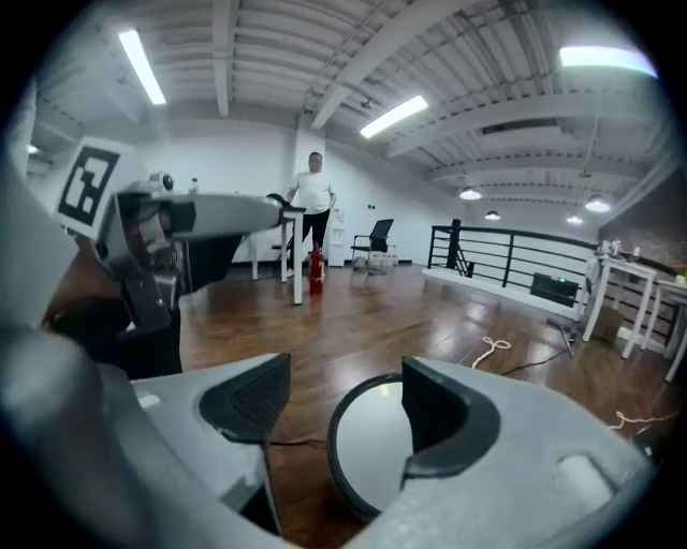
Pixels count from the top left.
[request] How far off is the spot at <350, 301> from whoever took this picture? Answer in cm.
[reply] It's about 136.7 centimeters away.
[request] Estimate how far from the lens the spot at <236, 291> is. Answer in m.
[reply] I'd estimate 1.388 meters.
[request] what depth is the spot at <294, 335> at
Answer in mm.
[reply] Close to 830 millimeters.
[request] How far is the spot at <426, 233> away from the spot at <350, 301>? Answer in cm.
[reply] They're about 425.9 centimeters apart.
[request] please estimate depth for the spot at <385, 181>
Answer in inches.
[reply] Around 135.9 inches.
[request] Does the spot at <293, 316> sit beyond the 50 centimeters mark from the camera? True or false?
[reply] true
